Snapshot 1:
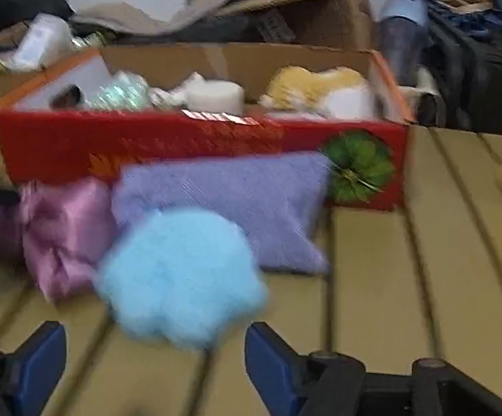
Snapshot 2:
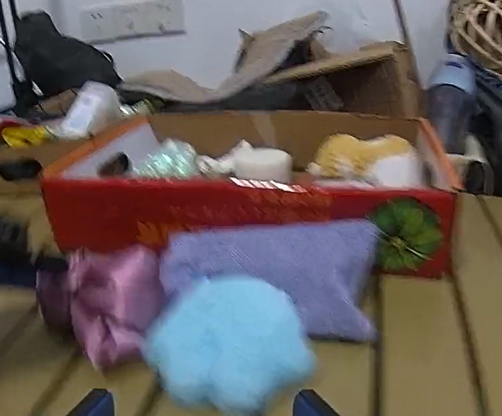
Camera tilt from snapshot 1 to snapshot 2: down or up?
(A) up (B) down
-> A
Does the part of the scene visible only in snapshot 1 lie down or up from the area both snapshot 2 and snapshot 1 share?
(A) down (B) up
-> A
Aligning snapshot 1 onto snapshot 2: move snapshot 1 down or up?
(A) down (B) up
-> A
